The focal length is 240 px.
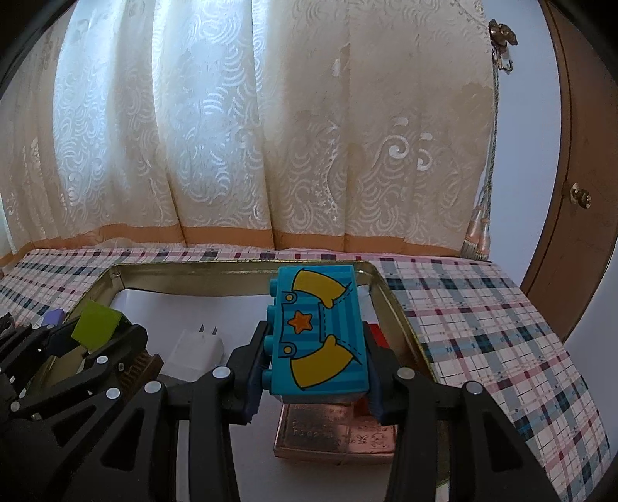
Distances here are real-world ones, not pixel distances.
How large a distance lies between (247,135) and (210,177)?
7.6 centimetres

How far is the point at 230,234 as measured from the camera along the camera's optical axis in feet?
1.092

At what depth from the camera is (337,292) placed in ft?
0.359

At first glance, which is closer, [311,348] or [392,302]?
[311,348]

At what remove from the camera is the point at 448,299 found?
25.9 centimetres

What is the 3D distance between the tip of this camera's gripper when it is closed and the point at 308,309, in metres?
0.031

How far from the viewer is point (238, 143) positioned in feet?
0.828

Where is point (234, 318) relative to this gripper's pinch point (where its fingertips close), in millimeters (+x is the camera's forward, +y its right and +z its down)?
(81, -74, 13)

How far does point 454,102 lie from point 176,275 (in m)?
0.390

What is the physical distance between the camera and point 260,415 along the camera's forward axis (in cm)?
13.6

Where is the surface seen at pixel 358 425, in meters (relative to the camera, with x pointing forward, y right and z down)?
(0.117, 0.028, 0.095)

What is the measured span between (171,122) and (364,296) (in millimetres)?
328

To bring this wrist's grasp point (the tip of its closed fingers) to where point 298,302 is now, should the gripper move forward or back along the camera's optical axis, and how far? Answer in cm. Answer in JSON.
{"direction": "back", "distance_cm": 2.3}

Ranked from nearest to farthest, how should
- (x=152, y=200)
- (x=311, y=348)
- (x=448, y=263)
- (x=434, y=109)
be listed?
1. (x=311, y=348)
2. (x=434, y=109)
3. (x=152, y=200)
4. (x=448, y=263)

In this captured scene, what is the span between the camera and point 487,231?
0.363 m

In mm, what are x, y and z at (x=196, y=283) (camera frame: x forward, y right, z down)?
(222, -118, 17)

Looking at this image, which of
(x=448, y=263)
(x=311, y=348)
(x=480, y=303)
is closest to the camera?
(x=311, y=348)

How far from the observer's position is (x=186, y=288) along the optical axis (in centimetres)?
22.3

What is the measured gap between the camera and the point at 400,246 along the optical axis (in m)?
0.340

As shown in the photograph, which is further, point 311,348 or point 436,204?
point 436,204

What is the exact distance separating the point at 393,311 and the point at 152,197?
0.355 meters

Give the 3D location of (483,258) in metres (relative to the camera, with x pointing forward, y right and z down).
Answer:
(0.369, 0.328, -0.015)

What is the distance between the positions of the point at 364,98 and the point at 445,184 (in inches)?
6.24

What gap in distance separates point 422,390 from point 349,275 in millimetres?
66

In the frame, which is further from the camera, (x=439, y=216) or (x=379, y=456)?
(x=439, y=216)

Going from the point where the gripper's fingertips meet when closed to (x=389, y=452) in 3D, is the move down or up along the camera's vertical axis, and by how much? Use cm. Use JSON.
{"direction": "down", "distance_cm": 7.0}

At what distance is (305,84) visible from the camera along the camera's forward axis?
0.218 metres
